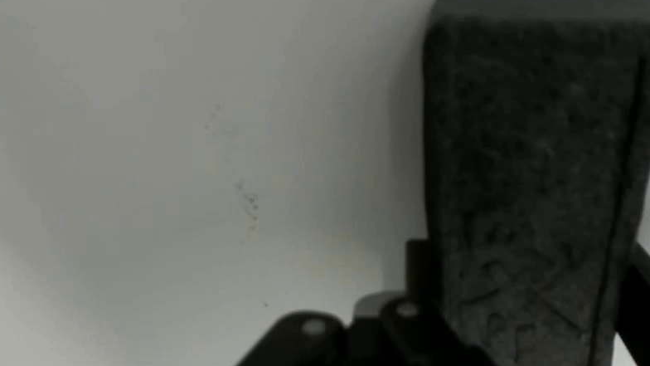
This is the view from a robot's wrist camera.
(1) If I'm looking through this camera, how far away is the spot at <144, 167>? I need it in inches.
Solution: 7.9
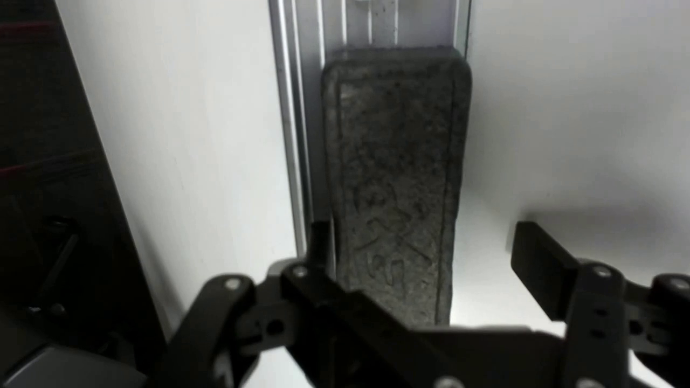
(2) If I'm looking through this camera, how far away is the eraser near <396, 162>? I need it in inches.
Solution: 5.4
